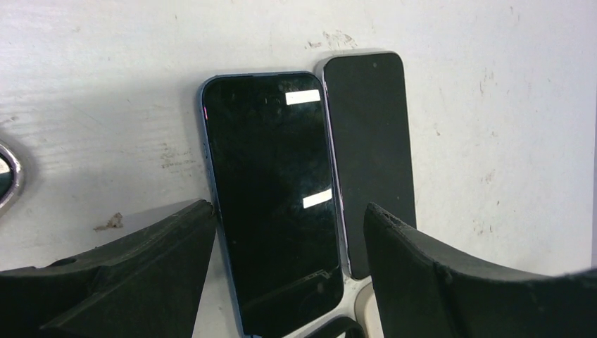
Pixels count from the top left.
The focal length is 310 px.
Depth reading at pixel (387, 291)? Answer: 0.106 m.
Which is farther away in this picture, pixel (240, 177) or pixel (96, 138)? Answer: Pixel (240, 177).
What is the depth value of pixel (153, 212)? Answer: 0.139 m.
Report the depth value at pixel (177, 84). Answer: 0.140 m.
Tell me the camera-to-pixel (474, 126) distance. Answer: 0.281 m.
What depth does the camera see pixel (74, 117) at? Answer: 0.120 m.
